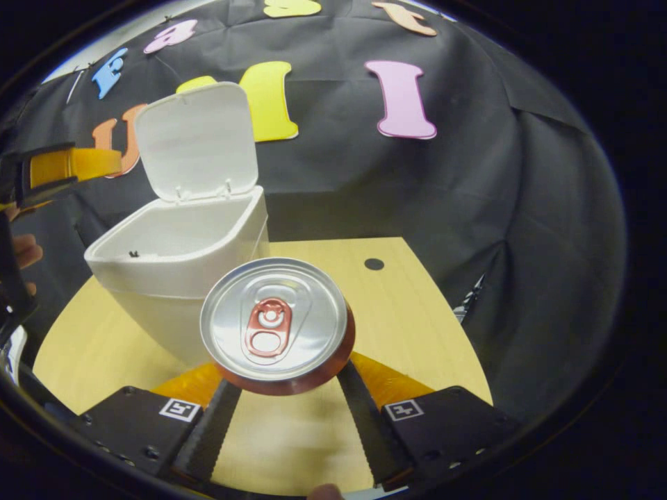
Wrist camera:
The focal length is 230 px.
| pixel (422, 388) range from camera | 8.3 centimetres |
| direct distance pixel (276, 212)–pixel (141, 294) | 52.4 centimetres |
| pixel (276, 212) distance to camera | 64.4 centimetres |
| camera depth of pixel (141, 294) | 14.9 centimetres |
